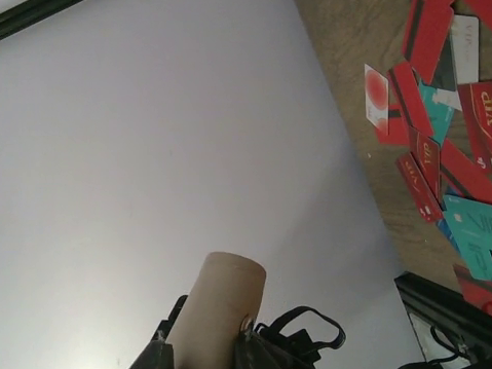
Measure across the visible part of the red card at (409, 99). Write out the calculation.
True size ≈ 8.1 cm
Opposite edges: (397, 65), (421, 133)
Size in pixels = √((421 − 397)² + (133 − 65)²) = 72 px
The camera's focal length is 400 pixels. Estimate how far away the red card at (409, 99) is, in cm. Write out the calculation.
Depth = focal length × true size / size in pixels = 400 × 8.1 / 72 = 45.0 cm
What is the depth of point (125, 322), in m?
0.78
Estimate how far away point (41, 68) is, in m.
0.75
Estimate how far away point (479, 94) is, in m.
0.34
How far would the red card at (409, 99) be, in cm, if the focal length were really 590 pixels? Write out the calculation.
Depth = focal length × true size / size in pixels = 590 × 8.1 / 72 = 66.4 cm
